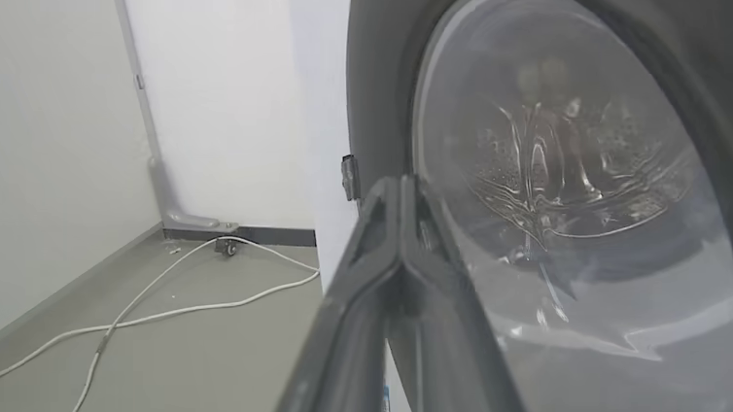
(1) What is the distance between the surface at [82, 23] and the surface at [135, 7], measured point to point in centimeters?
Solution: 14.1
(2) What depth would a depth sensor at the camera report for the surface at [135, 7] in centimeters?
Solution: 117.1
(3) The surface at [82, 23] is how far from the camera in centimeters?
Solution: 107.8
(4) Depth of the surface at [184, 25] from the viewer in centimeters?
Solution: 115.5
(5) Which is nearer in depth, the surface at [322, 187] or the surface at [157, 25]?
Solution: surface at [322, 187]
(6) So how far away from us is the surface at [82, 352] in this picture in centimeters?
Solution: 102.8
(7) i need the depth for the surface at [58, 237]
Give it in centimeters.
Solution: 108.4
